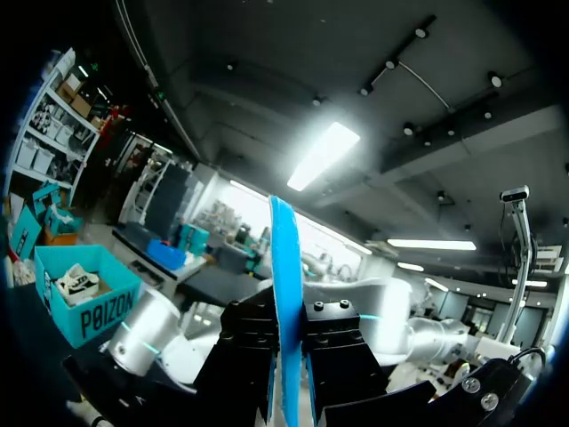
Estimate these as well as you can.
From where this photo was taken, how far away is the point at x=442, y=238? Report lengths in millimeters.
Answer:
I'd estimate 2883 millimeters.
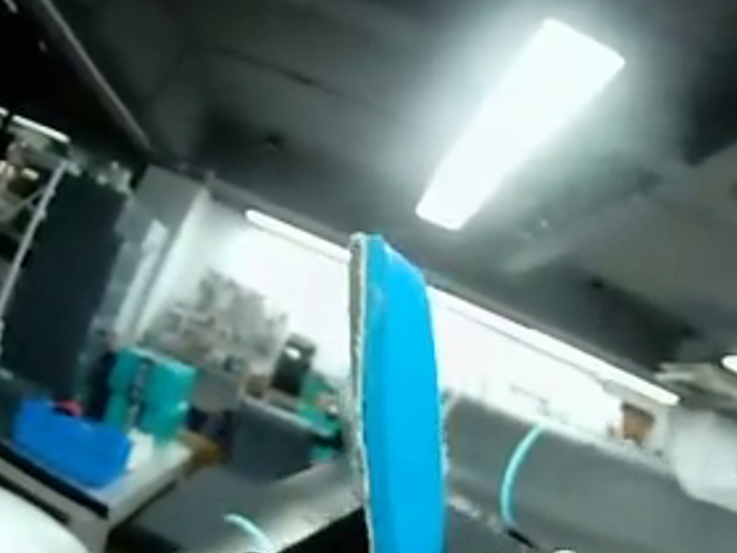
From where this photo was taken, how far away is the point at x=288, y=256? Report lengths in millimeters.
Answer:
I'd estimate 5393 millimeters.
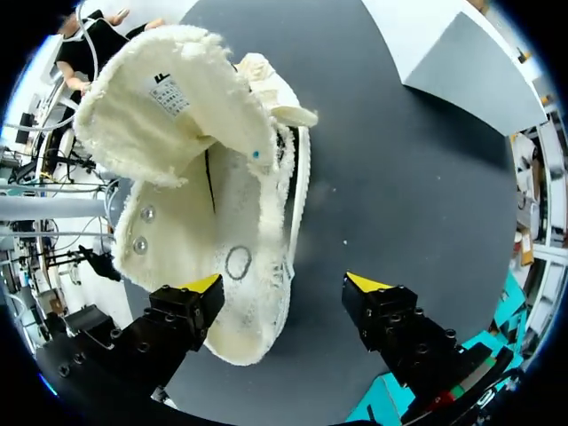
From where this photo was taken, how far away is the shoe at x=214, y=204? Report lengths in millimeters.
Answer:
I'd estimate 157 millimeters.
